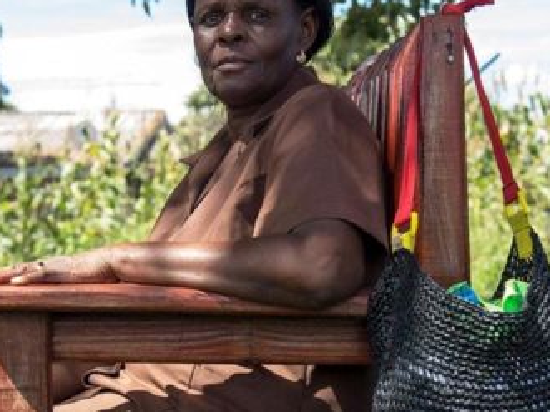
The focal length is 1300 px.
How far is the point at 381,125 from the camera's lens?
245 centimetres

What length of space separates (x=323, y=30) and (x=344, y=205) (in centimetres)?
55

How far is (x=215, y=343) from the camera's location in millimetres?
1982

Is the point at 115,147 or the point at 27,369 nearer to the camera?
the point at 27,369

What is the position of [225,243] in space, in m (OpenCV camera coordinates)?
(-0.08, 0.06, 2.00)

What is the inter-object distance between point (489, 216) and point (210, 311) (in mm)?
9882

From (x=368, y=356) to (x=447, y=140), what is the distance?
37 centimetres

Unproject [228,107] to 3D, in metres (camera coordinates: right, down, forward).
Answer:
(-0.09, -0.19, 2.44)

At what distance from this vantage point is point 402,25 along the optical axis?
6968mm

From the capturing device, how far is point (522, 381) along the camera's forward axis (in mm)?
1891

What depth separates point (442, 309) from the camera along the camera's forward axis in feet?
6.21

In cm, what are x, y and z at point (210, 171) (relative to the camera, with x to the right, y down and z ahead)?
(-12, -7, 249)

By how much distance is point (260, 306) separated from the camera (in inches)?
77.1

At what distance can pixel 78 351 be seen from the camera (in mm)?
1973

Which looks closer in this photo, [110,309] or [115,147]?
[110,309]

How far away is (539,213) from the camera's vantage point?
38.4 feet

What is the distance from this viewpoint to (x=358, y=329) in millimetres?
2029

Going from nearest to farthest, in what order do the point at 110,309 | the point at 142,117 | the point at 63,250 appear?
1. the point at 110,309
2. the point at 63,250
3. the point at 142,117

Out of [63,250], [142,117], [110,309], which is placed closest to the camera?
[110,309]

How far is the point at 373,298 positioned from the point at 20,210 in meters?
9.30

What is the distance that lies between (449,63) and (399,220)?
0.27 m

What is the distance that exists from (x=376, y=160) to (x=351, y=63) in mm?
6143

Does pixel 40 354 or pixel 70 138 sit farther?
pixel 70 138
